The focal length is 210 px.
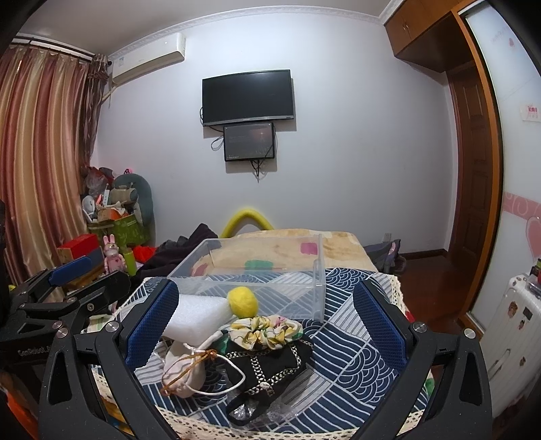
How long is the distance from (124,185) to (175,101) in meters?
0.880

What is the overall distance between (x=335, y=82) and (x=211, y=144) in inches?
44.73

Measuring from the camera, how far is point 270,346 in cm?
18.8

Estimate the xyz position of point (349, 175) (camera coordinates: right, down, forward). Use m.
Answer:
(0.680, -0.395, 1.548)

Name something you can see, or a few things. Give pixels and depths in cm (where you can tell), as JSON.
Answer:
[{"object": "white suitcase", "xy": [514, 338]}, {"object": "black patterned pouch", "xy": [270, 365], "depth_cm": 17.5}]

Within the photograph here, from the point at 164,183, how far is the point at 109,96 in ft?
4.231

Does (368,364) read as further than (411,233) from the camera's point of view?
No

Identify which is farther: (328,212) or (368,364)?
(328,212)

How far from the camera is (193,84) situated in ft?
4.640

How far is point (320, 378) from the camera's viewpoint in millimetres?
197

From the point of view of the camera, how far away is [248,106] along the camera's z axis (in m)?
1.397

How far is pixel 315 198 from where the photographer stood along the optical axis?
1.624 meters

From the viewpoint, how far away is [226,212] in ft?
5.609

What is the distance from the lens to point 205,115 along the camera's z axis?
1.438m

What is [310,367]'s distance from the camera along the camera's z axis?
0.706ft

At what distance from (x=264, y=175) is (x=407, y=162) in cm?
126.7

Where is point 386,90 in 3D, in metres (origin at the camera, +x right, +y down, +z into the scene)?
(1.044, -1.155, 1.294)
